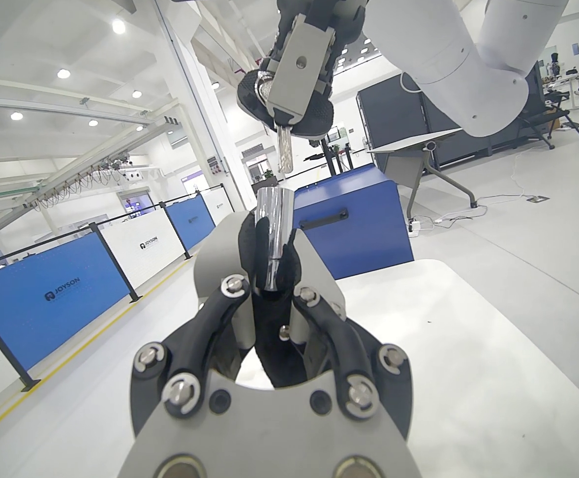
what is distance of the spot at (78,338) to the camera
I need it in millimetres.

2539 millimetres

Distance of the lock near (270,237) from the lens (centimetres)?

11.7 centimetres

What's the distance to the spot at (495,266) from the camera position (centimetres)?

142.1 centimetres

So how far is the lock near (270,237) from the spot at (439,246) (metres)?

2.104 metres

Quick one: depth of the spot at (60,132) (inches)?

168.3 inches

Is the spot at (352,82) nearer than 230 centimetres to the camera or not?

No

